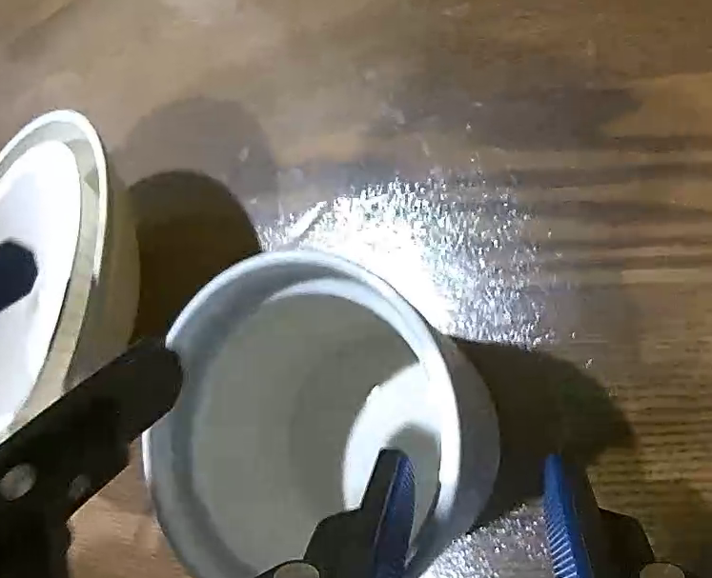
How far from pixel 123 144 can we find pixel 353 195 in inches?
5.78

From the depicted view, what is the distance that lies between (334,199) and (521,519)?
123 millimetres

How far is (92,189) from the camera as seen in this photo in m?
0.188

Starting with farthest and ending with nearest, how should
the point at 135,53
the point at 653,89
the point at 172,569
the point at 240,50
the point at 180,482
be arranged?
the point at 135,53, the point at 240,50, the point at 172,569, the point at 653,89, the point at 180,482

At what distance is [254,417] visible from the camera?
0.517 feet

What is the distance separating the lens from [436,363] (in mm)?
114

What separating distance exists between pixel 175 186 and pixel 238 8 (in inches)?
3.78

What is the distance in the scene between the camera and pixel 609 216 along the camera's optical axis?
160 mm

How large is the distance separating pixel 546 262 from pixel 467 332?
32 millimetres

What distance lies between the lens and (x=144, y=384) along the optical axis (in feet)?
0.396

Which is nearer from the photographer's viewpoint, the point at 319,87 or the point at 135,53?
the point at 319,87

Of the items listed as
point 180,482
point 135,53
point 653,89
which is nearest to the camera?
point 180,482

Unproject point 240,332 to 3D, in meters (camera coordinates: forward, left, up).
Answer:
(0.150, 0.030, -0.011)

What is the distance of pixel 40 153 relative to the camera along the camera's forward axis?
0.714 feet

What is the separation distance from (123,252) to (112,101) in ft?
0.488

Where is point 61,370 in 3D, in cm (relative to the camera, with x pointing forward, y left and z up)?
(16.8, 9.4, -2.4)

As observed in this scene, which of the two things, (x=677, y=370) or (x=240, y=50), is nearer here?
(x=677, y=370)

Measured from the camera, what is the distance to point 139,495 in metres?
0.219

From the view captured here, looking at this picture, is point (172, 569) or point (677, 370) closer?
point (677, 370)

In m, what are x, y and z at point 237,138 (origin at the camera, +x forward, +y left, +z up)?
(0.238, 0.051, 0.062)

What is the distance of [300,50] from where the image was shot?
0.235m

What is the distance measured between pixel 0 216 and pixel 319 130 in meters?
0.155

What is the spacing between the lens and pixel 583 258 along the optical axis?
16.1cm
